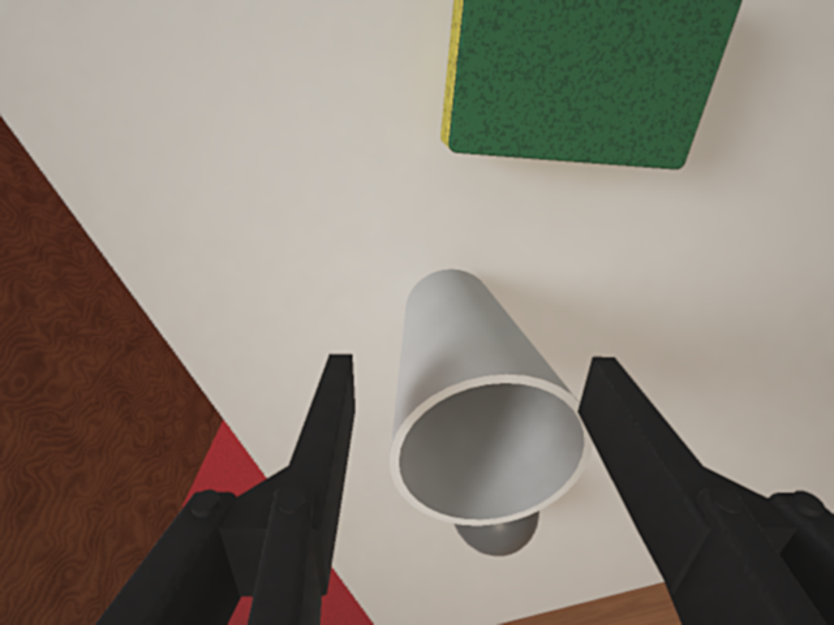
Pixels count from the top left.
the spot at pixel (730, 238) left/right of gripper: right
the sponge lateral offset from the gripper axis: 48 mm to the right
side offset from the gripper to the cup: 14 mm to the right
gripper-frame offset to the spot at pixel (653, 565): 191 mm to the right, then 292 mm down, then 115 mm forward
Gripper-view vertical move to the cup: down
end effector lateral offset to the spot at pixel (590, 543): 128 mm to the right
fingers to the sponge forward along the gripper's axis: 82 mm
